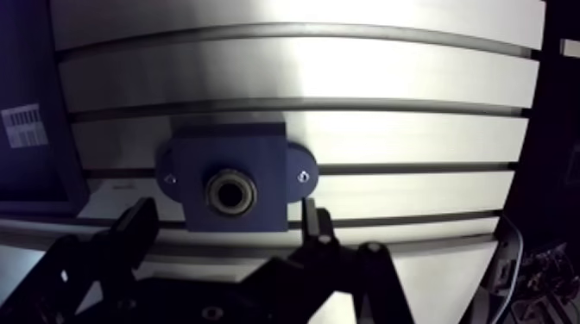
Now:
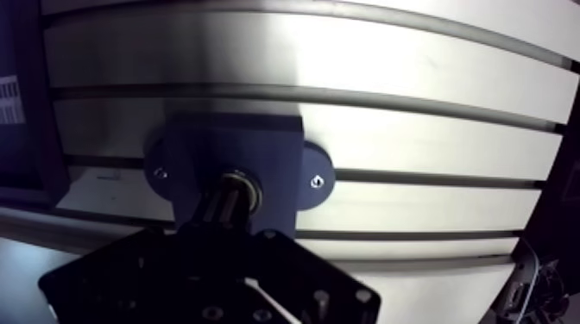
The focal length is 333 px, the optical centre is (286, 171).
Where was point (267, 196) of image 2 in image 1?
[260, 193]
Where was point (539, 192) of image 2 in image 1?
[512, 173]
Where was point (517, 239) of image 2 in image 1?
[497, 218]
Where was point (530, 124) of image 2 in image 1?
[496, 111]
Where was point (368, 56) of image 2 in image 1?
[337, 67]
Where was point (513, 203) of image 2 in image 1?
[488, 185]
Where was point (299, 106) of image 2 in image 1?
[284, 113]
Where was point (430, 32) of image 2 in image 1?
[391, 40]
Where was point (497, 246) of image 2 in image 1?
[479, 226]
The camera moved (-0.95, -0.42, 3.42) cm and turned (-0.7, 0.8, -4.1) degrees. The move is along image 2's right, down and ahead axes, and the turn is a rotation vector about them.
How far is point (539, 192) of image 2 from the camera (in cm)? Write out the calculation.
Match in image 1: (512, 173)
Lens distortion: too large to triangulate
Depth ≈ 21.4 cm
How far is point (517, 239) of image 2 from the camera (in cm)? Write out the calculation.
Match in image 1: (497, 218)
Lens distortion: too large to triangulate
Depth ≈ 23.9 cm
